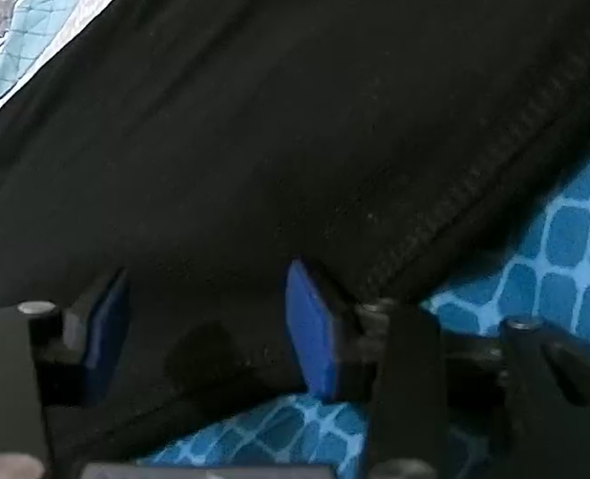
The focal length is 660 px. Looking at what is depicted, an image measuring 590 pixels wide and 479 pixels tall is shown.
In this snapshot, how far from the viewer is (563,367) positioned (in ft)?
0.28

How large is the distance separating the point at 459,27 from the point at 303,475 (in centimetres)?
10.9

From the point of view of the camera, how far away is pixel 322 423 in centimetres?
13.8

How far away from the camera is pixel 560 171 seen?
4.78 inches

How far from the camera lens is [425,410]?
0.07m

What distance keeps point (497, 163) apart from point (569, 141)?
15 mm

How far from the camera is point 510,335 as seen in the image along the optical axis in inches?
3.62

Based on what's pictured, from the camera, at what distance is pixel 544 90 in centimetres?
12.0

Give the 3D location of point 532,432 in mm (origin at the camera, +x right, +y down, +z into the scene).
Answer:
(26, 22, 67)

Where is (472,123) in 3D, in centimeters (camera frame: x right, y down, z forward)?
(3.7, -2.3, 13.1)

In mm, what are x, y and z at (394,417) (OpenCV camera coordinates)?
(11, 20, 73)

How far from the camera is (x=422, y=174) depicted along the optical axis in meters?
0.14

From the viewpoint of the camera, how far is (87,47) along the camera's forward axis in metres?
0.25

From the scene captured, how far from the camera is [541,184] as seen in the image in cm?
12.4
